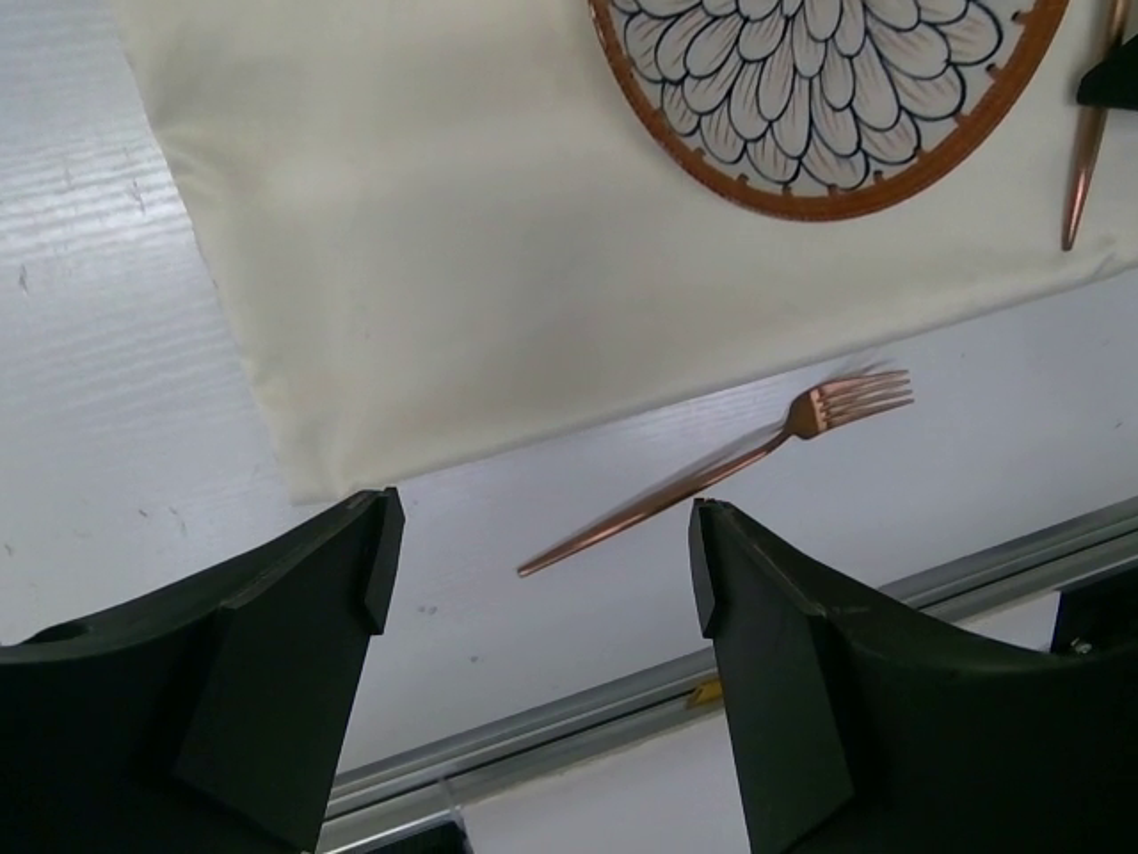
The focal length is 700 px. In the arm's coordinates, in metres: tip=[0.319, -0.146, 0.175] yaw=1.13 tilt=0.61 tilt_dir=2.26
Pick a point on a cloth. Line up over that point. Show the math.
Cloth: pixel (464, 262)
Where the gripper would land: (449, 351)
Offset right in the picture ≈ 0.008 m
Offset up in the picture ≈ 0.037 m
Picture right, in the arm's axes = (cos(yaw), sin(yaw)) = (cos(1.13), sin(1.13)) = (0.427, 0.904)
Picture up, in the arm's axes = (-sin(yaw), cos(yaw)) = (-0.904, 0.427)
Move = offset right × picture right + offset up × picture up = 0.008 × (0.427, 0.904) + 0.037 × (-0.904, 0.427) = (-0.030, 0.023) m
Goal = tip + move = (0.319, -0.146) + (-0.030, 0.023) = (0.289, -0.123) m
Length of the move = √((-0.030)² + 0.023²) = 0.038 m
Lined up to begin with (within 0.02 m)? 0.038 ≥ 0.02, so no
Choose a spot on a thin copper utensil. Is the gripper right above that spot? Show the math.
Thin copper utensil: pixel (831, 404)
Where the gripper would land: (449, 351)
Offset right in the picture ≈ 0.192 m
Offset up in the picture ≈ -0.039 m
Picture right, in the arm's axes = (cos(yaw), sin(yaw)) = (cos(1.13), sin(1.13)) = (0.427, 0.904)
Picture up, in the arm's axes = (-sin(yaw), cos(yaw)) = (-0.904, 0.427)
Move = offset right × picture right + offset up × picture up = 0.192 × (0.427, 0.904) + (-0.039) × (-0.904, 0.427) = (0.117, 0.157) m
Goal = tip + move = (0.319, -0.146) + (0.117, 0.157) = (0.436, 0.011) m
Length of the move = √(0.117² + 0.157²) = 0.196 m
Lined up (within 0.02 m)? 0.196 ≥ 0.02, so no
